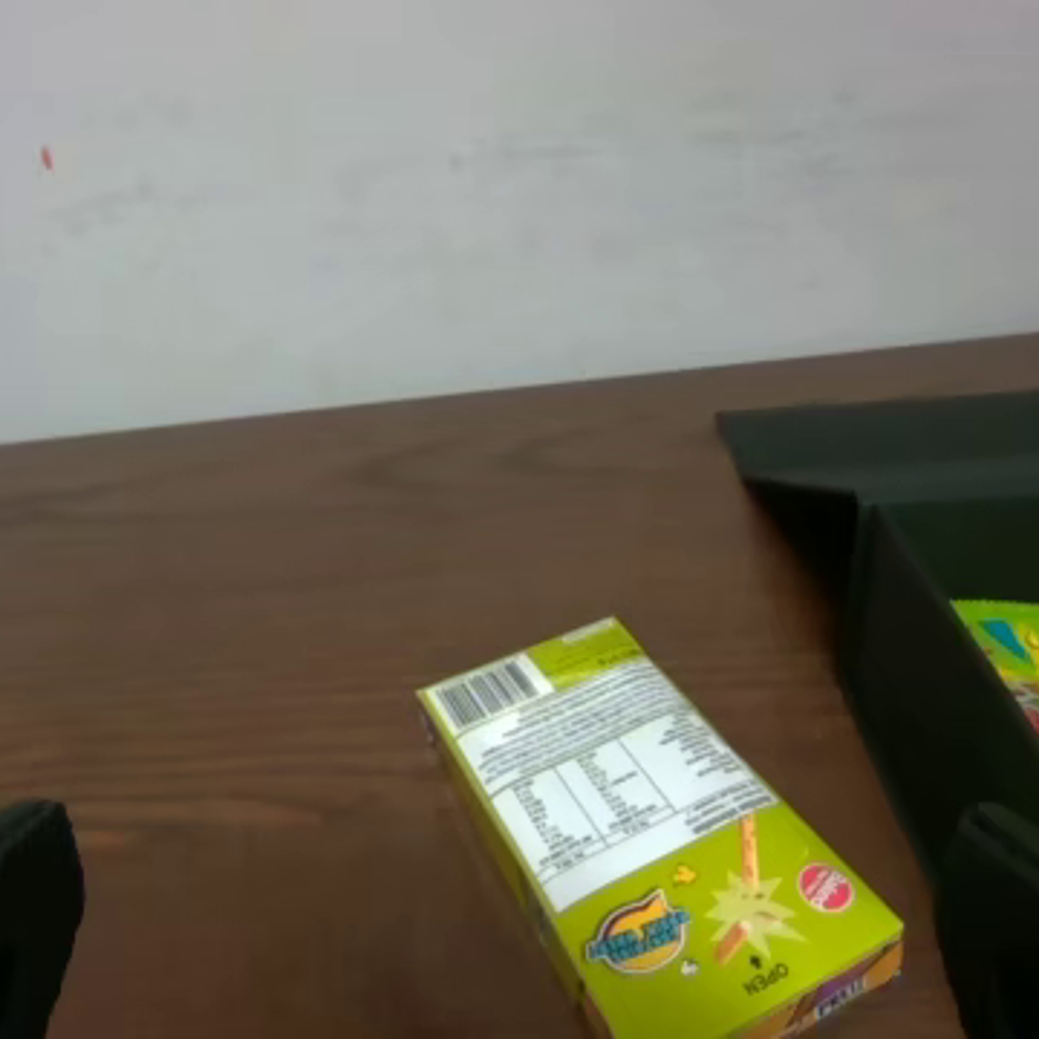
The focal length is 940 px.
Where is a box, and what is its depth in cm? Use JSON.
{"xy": [714, 927], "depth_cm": 24.1}
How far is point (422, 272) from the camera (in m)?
0.577
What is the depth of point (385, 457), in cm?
54.9
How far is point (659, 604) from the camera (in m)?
0.406
